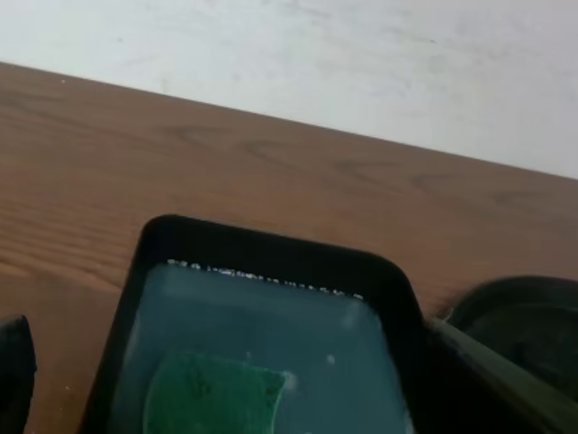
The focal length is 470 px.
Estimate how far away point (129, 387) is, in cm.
24.9
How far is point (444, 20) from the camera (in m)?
0.552
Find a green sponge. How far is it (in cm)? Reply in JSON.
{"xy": [212, 396], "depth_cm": 23.6}
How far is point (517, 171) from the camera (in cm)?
62.4
